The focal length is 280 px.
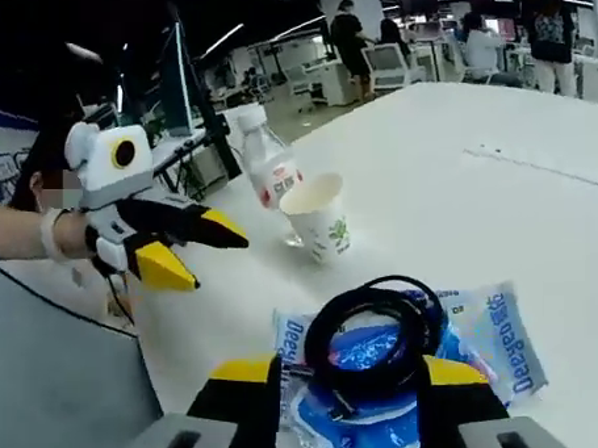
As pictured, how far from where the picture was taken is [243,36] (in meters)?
4.524

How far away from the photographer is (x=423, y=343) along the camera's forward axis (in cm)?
16.9

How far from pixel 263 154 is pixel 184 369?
0.252 meters

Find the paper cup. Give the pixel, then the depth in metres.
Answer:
(320, 216), 0.261 metres

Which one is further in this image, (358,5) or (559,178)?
(358,5)

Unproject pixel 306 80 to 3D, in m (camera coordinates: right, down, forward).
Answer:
(0.053, -2.304, 4.063)

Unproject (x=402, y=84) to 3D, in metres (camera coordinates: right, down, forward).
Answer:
(0.982, -1.418, 2.395)

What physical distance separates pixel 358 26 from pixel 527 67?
1917 mm

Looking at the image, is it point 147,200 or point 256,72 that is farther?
point 256,72

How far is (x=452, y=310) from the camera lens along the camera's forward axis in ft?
0.637

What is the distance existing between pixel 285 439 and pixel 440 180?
372 mm

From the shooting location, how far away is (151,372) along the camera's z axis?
0.883 ft

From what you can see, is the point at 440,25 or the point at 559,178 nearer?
the point at 559,178

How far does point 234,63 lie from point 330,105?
241.8 cm

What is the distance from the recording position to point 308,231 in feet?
0.908

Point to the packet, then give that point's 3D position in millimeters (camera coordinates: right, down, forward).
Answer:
(372, 440), at (39, 134, 128)

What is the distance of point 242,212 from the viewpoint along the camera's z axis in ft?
1.637

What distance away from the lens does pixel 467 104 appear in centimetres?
60.0

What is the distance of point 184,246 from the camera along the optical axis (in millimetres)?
480
